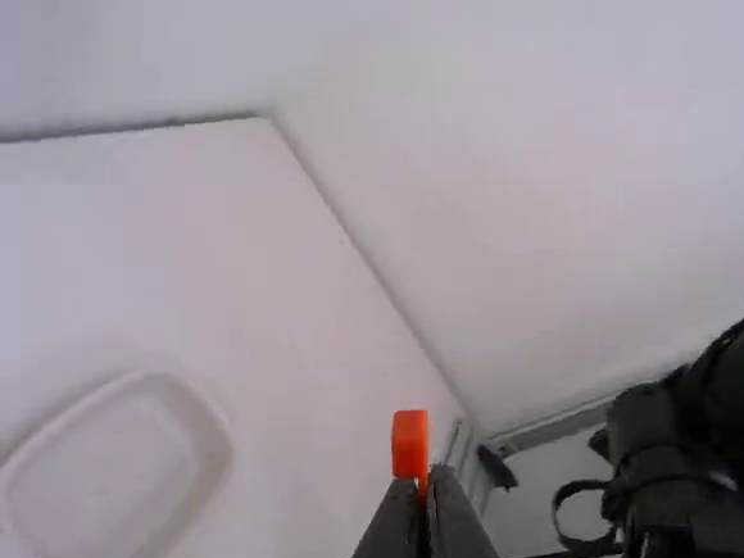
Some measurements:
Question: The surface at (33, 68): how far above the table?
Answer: It's 8.6 cm up.

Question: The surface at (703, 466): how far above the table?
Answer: Its height is 44.1 cm.

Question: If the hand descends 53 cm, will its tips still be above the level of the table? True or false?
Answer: False

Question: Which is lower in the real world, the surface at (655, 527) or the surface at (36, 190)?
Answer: The surface at (36, 190) is lower.

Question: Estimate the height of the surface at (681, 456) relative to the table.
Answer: It's 43.4 cm up.

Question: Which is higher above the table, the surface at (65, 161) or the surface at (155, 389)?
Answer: The surface at (155, 389) is higher.

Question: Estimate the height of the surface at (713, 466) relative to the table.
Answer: Its height is 44.4 cm.

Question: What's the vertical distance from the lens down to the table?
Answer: The camera is at 46.5 cm.

